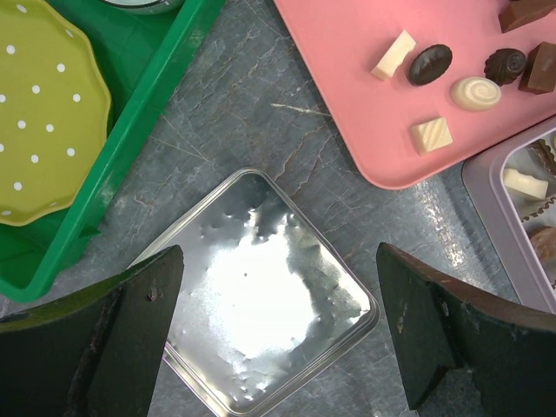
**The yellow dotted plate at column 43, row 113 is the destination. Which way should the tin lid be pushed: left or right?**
Left

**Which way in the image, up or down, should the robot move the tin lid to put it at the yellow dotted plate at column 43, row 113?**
Up

